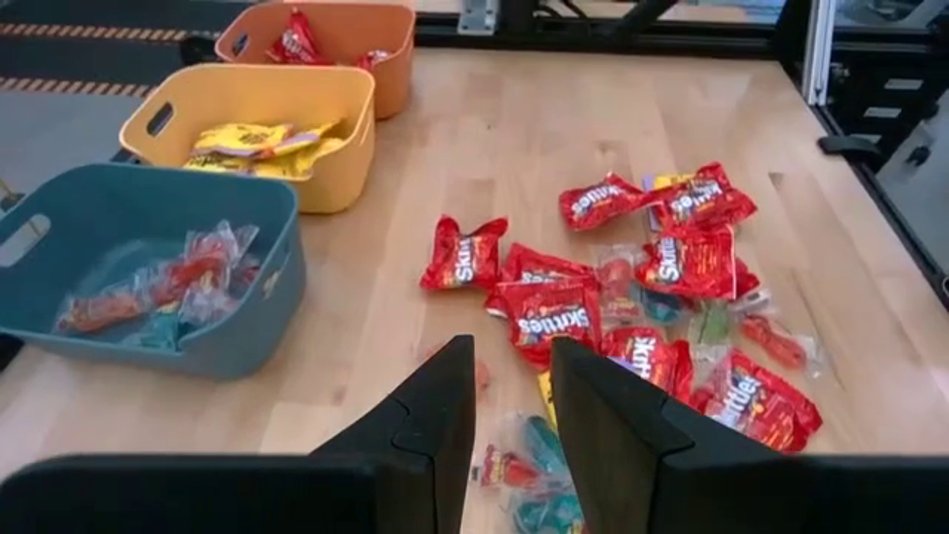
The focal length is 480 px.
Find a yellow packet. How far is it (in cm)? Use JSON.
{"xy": [232, 140], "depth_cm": 46.8}
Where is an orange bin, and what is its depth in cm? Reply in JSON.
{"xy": [358, 28], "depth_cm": 58.9}
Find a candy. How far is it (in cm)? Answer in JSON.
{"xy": [743, 398], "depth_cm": 32.2}
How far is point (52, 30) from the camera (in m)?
2.70
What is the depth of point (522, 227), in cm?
44.3
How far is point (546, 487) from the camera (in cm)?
28.4
